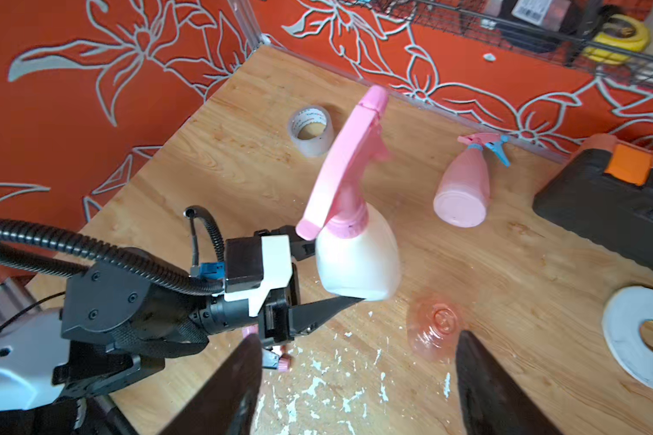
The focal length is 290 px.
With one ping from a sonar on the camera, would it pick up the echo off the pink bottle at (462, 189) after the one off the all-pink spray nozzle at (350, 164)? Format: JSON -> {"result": "yes"}
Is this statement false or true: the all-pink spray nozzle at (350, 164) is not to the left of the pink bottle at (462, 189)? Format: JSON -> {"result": "false"}
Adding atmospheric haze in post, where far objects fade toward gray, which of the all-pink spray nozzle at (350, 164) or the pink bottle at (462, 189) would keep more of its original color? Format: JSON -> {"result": "the all-pink spray nozzle"}
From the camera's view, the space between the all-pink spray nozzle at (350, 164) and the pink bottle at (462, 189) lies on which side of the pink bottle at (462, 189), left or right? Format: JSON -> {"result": "left"}
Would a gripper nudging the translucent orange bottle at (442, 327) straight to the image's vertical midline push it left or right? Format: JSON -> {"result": "left"}
